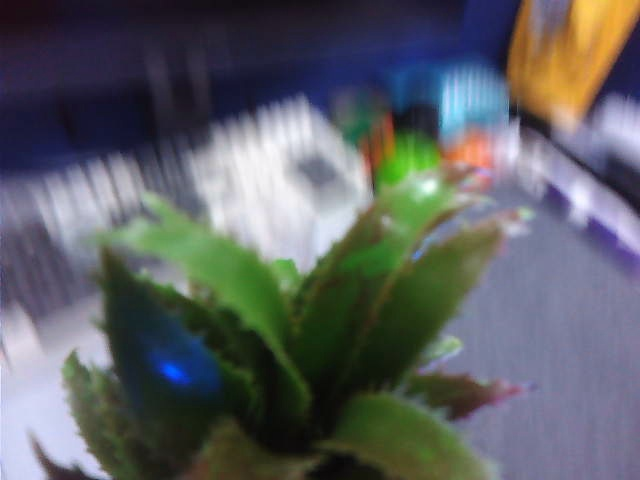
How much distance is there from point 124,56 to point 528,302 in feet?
1.316

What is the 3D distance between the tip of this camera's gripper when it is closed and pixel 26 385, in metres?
0.328

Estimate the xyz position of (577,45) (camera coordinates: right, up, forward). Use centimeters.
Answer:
(35.4, 27.8, 64.8)

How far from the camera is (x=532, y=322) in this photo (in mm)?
404

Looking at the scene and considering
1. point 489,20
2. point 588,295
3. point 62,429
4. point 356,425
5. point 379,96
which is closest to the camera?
point 356,425

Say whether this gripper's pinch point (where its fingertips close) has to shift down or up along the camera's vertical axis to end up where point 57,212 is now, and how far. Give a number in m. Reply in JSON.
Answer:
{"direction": "up", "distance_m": 0.061}

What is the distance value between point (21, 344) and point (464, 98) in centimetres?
58.1

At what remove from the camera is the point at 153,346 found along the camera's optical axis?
86 mm

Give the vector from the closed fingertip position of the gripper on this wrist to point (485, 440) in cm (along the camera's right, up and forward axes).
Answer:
(12.0, -10.3, 22.8)

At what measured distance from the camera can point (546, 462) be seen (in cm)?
31.8

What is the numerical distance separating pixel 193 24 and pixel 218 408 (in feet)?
1.184

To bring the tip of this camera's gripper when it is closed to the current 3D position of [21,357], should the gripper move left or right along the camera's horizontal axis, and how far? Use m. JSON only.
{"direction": "left", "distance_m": 0.214}

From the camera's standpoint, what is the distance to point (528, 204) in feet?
1.626

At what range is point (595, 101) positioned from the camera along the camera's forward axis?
2.223ft

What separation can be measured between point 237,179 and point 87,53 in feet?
0.561

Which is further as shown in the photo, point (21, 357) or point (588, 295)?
point (588, 295)

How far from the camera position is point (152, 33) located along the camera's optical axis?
35.7cm

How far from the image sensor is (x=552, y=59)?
0.668 m

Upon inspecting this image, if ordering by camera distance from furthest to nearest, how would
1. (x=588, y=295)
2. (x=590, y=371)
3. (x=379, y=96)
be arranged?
(x=379, y=96), (x=588, y=295), (x=590, y=371)

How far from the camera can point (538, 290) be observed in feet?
1.402

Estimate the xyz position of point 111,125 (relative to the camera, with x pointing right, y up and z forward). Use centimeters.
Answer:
(-24.6, 13.1, 51.8)

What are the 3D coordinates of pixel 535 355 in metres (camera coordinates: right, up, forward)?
(0.173, -0.096, 0.382)

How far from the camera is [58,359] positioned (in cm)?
35.2

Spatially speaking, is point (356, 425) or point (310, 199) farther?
point (310, 199)

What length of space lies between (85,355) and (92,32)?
0.244 metres

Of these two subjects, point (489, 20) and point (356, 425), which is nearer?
point (356, 425)

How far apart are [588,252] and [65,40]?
0.497m
